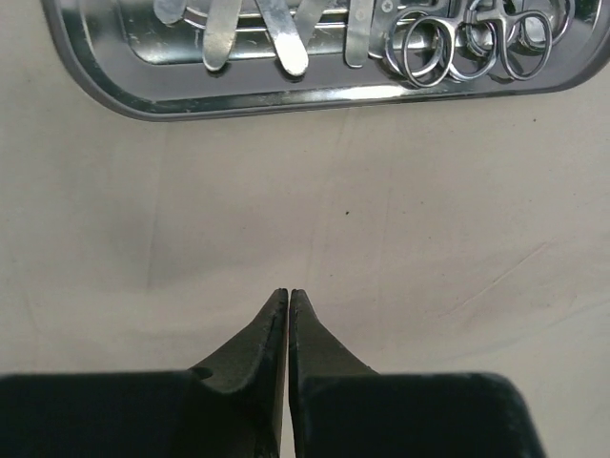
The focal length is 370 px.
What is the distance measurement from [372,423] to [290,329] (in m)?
0.07

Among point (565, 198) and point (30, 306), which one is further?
point (565, 198)

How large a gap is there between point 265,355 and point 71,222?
13.6 centimetres

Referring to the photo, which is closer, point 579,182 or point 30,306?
point 30,306

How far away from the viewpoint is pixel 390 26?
0.16 metres

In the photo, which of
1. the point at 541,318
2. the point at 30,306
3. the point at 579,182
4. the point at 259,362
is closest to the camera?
the point at 259,362

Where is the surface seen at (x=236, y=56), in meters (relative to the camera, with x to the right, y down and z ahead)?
(-0.031, -0.074, 0.156)

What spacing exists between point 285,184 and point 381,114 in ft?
0.18

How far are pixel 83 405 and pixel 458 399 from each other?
3.3 cm

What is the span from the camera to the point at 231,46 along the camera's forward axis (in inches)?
6.06

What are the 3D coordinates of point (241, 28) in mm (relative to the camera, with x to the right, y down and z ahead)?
(-29, -84, 152)

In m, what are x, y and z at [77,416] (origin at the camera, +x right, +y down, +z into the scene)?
(-0.020, 0.016, 0.031)

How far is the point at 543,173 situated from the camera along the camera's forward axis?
0.20 metres

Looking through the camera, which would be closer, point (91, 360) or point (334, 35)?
point (334, 35)

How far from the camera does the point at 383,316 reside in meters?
0.21

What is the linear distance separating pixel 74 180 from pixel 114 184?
0.055 ft

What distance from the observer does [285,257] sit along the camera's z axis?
19.1 centimetres

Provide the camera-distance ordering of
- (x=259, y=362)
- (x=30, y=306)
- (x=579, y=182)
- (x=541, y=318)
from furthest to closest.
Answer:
(x=541, y=318)
(x=579, y=182)
(x=30, y=306)
(x=259, y=362)

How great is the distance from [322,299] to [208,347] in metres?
0.07

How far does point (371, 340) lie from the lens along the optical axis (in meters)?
0.22

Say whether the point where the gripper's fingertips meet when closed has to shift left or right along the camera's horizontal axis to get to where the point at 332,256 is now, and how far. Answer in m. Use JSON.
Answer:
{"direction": "right", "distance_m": 0.019}

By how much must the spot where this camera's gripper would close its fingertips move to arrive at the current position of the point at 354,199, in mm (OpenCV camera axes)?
(30, -41, 39)

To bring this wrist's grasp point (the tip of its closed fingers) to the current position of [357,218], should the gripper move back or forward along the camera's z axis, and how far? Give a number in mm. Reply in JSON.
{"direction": "forward", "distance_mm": 42}

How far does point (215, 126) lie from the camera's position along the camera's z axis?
0.17 meters

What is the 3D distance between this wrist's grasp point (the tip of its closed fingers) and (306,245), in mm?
47

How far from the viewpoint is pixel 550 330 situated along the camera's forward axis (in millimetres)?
236

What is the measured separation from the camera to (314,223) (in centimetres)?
18.8
